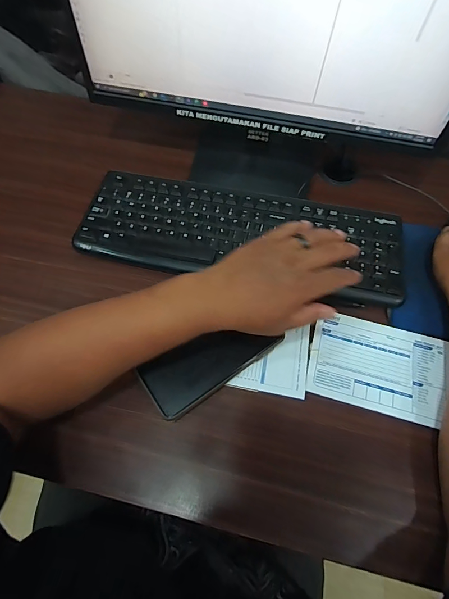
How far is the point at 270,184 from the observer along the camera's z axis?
0.527 meters

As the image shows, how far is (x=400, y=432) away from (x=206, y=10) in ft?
1.686

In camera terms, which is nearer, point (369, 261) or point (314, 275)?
point (314, 275)

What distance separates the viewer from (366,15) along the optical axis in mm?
361

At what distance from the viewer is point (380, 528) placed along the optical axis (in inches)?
12.87

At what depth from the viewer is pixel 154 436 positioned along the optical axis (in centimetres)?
36.1

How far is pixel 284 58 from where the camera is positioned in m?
0.407

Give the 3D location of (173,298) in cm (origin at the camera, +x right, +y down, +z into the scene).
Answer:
(-4.6, -0.1, 30.6)

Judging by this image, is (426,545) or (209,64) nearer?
(426,545)

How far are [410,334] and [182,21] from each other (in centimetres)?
46.4

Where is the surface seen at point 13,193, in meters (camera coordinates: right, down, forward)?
(-0.318, -0.159, 0.513)

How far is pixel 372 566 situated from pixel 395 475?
0.274 feet

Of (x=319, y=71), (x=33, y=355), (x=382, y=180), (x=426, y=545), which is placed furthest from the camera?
(x=382, y=180)

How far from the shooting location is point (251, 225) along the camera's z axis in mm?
473

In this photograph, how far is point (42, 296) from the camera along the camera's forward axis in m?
0.449

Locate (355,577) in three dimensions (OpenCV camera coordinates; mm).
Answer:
(366, 776, 953)

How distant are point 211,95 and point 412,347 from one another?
1.367 ft

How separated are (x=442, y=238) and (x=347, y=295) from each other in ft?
0.484

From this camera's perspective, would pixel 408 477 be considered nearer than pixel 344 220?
Yes

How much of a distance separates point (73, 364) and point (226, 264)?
161mm

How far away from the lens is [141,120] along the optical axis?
0.596m

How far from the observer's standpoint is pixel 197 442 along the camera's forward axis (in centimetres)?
36.5

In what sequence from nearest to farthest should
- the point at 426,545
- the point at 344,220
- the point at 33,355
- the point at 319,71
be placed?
1. the point at 33,355
2. the point at 426,545
3. the point at 319,71
4. the point at 344,220
